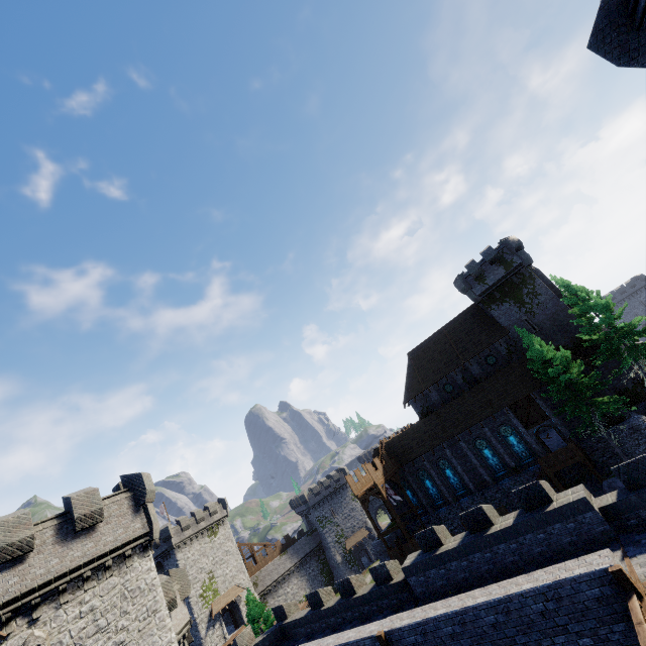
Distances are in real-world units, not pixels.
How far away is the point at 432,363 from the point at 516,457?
44.3 feet

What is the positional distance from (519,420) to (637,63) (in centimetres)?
3181

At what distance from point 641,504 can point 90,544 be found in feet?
84.5

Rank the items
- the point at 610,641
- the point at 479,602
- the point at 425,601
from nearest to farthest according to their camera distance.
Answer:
the point at 610,641 < the point at 479,602 < the point at 425,601

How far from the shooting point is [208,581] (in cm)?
4791

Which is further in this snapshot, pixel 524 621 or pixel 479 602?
pixel 479 602

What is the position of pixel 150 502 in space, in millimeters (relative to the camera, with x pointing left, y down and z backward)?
(11006, 11458, -20656)

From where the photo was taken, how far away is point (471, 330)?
39719 millimetres

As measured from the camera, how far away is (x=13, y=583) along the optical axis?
1477 centimetres

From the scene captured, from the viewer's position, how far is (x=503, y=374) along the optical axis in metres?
35.0

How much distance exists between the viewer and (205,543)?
167 ft

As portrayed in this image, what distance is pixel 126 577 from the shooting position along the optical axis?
17.8m

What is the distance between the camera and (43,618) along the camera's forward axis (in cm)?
1498

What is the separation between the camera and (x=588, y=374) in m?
30.0

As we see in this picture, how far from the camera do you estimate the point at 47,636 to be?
14695 mm

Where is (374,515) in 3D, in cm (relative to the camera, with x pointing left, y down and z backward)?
(-1121, 4145, -6962)

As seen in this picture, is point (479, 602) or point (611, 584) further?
point (479, 602)

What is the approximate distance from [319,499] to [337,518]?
201 inches

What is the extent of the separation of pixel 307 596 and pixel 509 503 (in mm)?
22756

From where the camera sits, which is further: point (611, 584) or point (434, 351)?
point (434, 351)

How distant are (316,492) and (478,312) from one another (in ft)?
157

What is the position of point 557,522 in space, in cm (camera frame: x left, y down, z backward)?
(-1000, 849, -1376)

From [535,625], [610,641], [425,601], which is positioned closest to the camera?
[610,641]
